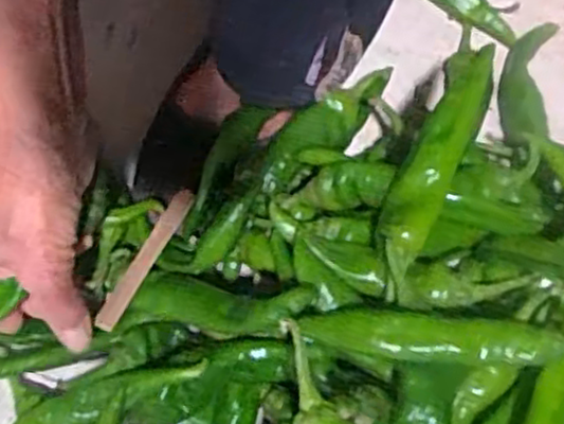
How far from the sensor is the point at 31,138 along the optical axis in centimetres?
32.3

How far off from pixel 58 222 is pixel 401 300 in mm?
165

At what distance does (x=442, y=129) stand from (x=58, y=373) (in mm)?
257

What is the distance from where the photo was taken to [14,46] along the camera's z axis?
0.31 meters

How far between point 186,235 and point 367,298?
0.396 feet

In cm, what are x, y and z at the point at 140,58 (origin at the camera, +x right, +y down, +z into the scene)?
(-10.0, -10.7, 52.7)

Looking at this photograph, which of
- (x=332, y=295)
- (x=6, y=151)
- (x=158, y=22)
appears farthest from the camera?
(x=158, y=22)

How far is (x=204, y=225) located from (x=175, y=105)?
3.48 inches

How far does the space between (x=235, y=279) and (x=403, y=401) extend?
142 mm

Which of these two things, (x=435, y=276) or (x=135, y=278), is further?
(x=135, y=278)

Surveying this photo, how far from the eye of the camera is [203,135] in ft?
1.57

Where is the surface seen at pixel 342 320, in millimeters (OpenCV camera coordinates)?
(27, 49, 354)

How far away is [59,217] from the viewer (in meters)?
0.34

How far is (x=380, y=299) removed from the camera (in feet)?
1.25

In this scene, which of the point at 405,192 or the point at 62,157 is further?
the point at 405,192

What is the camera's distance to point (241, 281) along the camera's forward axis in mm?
457

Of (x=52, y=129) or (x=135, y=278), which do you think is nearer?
(x=52, y=129)

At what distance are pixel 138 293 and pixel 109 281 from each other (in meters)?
0.03

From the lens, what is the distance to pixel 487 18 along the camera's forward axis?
1.818 ft

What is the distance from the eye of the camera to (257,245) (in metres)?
0.44

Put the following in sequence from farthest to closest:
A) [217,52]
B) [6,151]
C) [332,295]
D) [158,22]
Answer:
[158,22] > [217,52] > [332,295] > [6,151]

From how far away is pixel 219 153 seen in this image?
44.5 cm

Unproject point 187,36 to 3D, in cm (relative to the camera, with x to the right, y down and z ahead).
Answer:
(-6.8, -12.7, 54.5)
